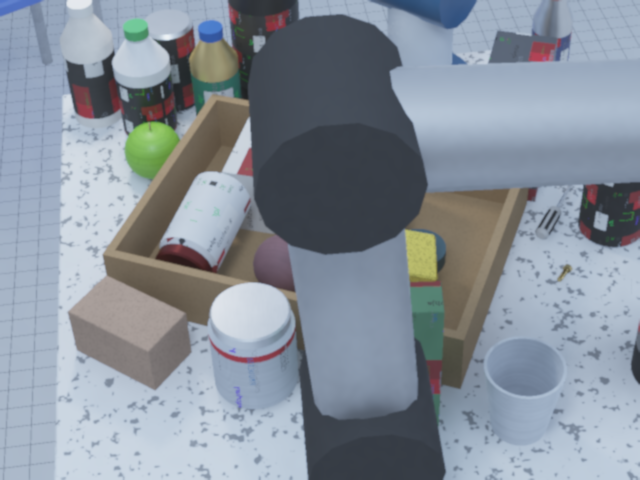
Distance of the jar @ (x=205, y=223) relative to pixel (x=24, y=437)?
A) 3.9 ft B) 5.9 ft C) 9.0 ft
A
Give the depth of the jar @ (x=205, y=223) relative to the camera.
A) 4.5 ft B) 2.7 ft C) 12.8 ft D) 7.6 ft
A
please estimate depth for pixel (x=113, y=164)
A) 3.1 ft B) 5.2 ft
B
